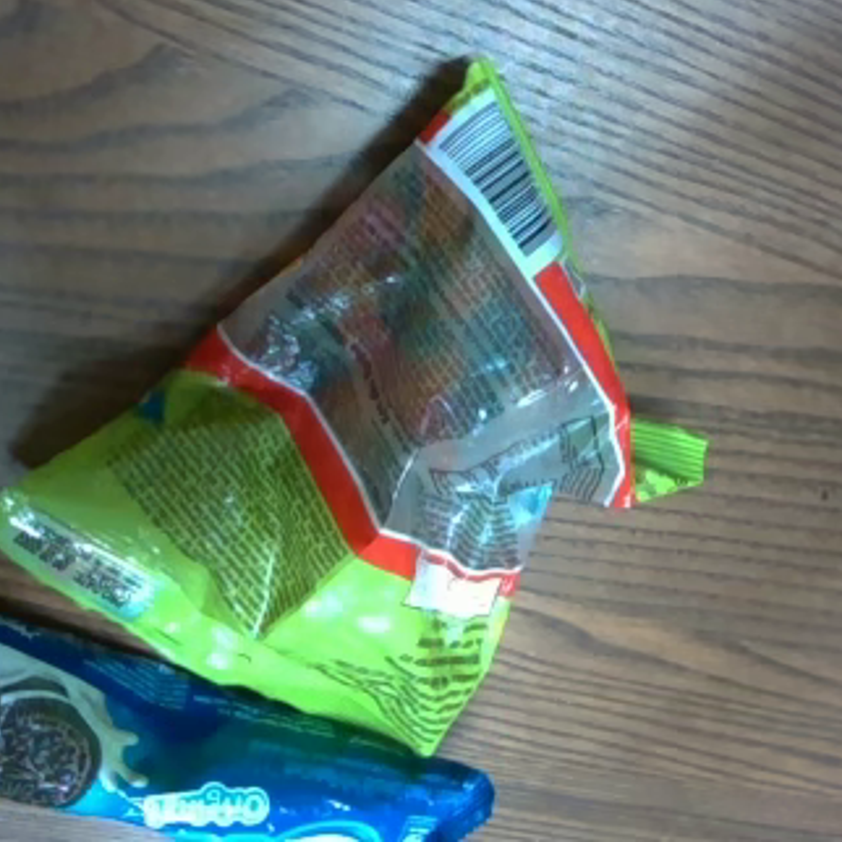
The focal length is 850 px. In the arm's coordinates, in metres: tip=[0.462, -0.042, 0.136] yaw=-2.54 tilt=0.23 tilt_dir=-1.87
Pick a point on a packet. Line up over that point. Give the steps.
Packet: pixel (288, 519)
Where the gripper would land: (341, 376)
Error right in the picture ~ -0.014 m
Error up in the picture ~ -0.033 m
Picture right, in the arm's axes = (cos(yaw), sin(yaw)) = (cos(-2.54), sin(-2.54)) = (-0.824, -0.566)
Picture up, in the arm's axes = (-sin(yaw), cos(yaw)) = (0.566, -0.824)
Move = error right * picture right + error up * picture up = -0.014 * (-0.824, -0.566) + (-0.033) * (0.566, -0.824) = (-0.007, 0.035) m
Goal = tip + move = (0.462, -0.042) + (-0.007, 0.035) = (0.455, -0.007) m
Distance to move = sqrt((-0.007)**2 + 0.035**2) = 0.036 m
Lined up to begin with (within 0.02 m)? 0.036 >= 0.02, so no
